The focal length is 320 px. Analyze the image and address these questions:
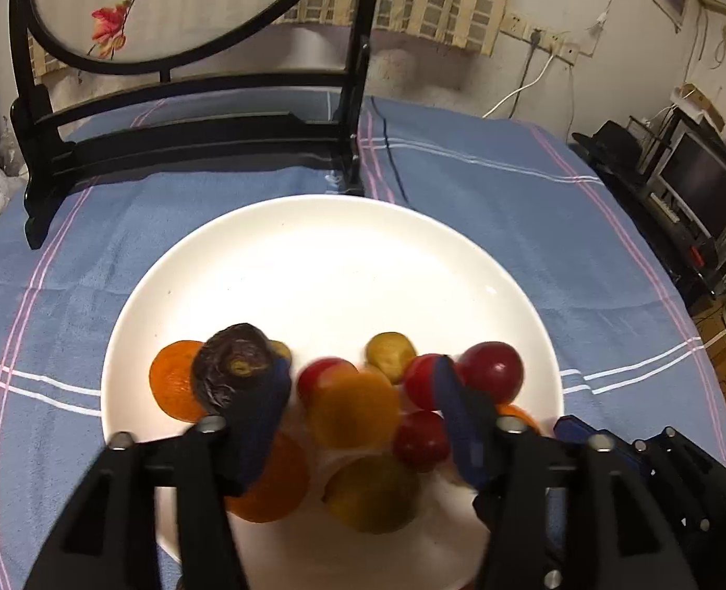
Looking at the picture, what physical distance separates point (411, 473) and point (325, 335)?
0.320 feet

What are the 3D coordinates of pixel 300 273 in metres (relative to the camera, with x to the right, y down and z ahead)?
(-0.042, -0.014, 0.214)

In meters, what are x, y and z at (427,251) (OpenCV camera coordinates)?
(0.047, -0.031, 0.225)

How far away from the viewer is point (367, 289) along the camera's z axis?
0.708 feet

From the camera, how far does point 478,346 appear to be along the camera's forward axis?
16.1 centimetres

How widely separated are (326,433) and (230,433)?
0.062 meters

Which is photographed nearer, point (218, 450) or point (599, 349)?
point (218, 450)

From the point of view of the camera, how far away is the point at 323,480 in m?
0.140

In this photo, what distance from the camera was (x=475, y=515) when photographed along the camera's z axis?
12.7 cm

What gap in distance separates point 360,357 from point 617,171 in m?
1.130

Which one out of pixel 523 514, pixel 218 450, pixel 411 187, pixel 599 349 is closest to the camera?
pixel 523 514

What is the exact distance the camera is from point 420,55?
2.460ft

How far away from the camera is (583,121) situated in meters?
0.909

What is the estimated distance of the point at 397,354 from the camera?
0.535 ft

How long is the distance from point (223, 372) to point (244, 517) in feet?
0.214

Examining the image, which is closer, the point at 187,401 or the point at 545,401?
the point at 187,401

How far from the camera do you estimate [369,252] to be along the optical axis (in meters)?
0.227

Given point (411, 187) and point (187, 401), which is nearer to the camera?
point (187, 401)

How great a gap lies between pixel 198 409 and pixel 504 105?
1157mm

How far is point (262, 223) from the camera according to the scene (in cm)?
21.2

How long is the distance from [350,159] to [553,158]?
403 mm

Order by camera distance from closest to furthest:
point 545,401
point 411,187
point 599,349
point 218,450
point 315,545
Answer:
point 218,450
point 315,545
point 545,401
point 599,349
point 411,187

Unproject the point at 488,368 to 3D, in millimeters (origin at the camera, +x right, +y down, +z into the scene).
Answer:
(63, 37, 150)
